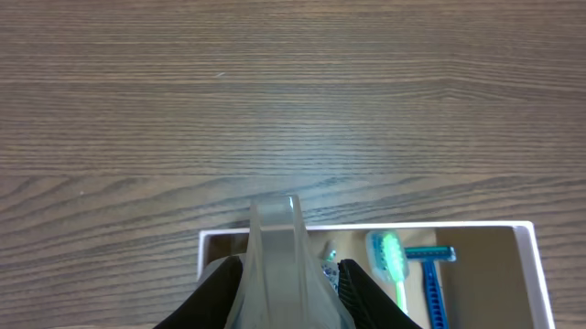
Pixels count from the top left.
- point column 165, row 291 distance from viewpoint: 24.2 cm
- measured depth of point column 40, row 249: 24.3 cm
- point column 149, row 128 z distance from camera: 27.3 cm
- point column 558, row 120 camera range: 30.0 cm
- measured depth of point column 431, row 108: 29.5 cm
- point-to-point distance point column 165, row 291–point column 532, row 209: 33.7 cm
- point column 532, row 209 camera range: 27.7 cm
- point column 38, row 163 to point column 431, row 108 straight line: 36.8 cm
